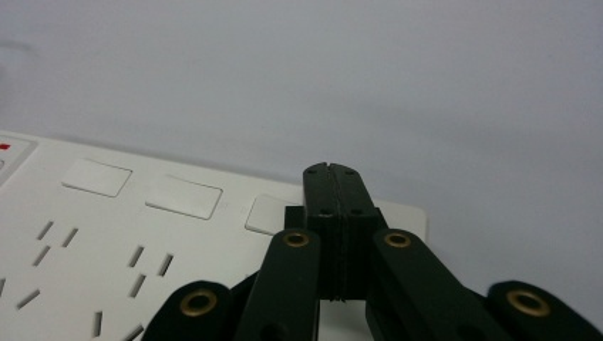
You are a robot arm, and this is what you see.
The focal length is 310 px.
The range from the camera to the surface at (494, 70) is 17.5 centimeters.
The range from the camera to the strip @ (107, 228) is 11.9 centimeters.
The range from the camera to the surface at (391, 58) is 19.0 centimeters.
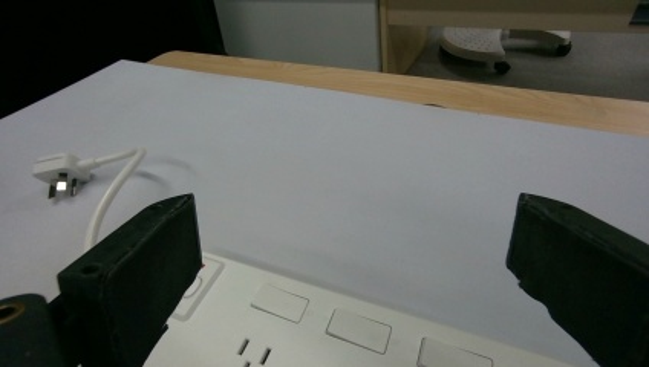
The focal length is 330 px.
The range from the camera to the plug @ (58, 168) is 29.7 centimeters.
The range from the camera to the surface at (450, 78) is 152.6 centimeters.
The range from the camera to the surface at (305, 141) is 32.2 centimeters.
